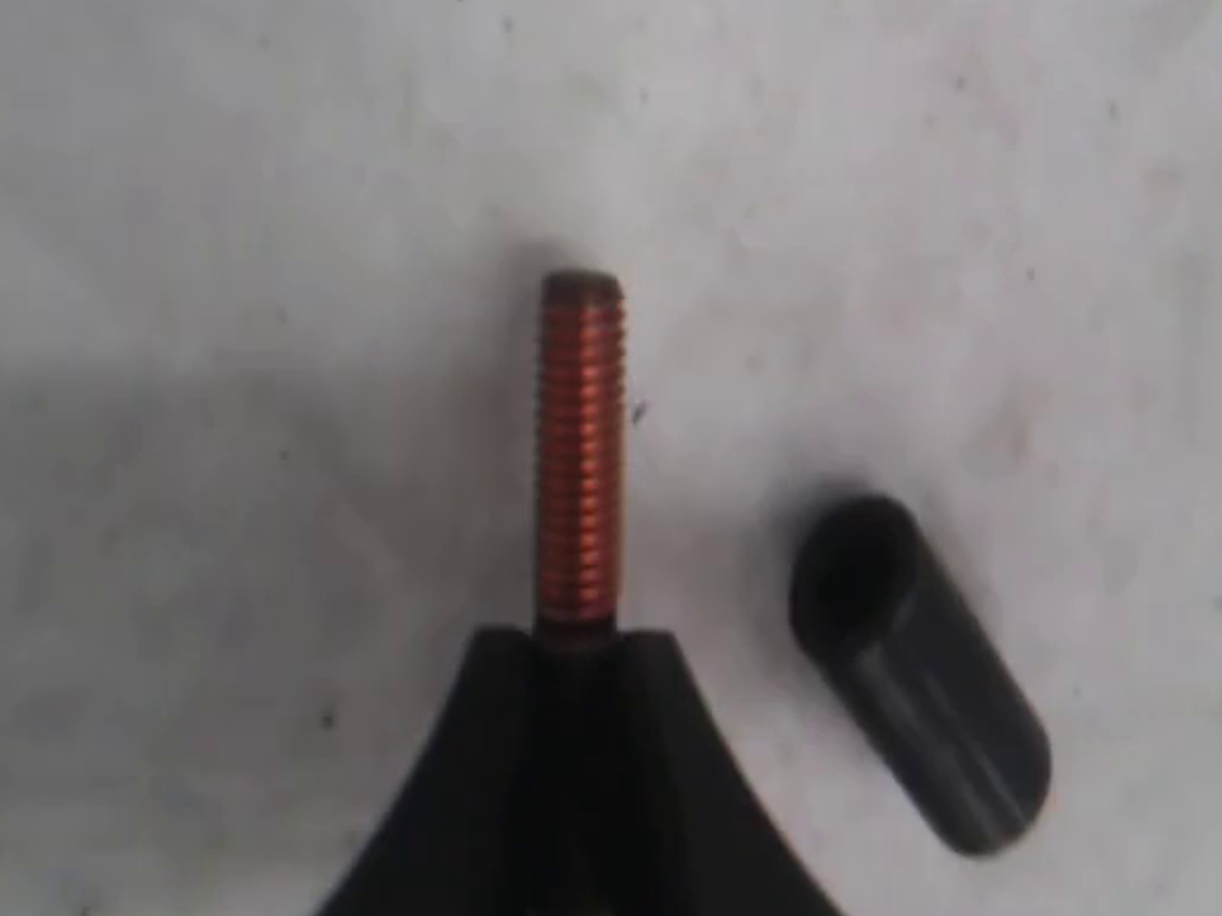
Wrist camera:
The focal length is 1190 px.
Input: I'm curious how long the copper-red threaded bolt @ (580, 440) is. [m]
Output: About 0.04m
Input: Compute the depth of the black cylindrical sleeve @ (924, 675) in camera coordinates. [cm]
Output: About 13cm
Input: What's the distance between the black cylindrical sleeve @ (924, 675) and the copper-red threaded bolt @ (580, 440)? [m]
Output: About 0.05m
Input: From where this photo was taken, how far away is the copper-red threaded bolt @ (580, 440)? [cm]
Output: About 11cm
